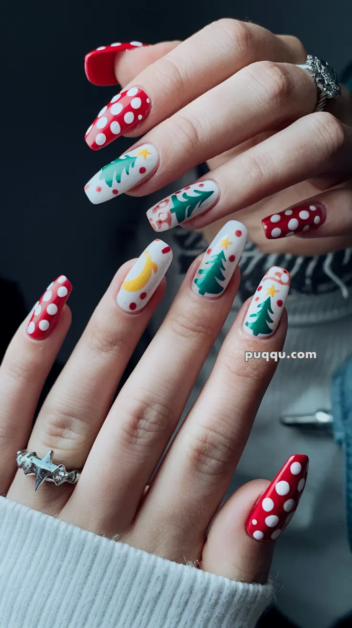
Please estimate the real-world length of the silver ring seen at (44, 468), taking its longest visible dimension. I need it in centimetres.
2.0
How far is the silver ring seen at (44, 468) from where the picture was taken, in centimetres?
22.4
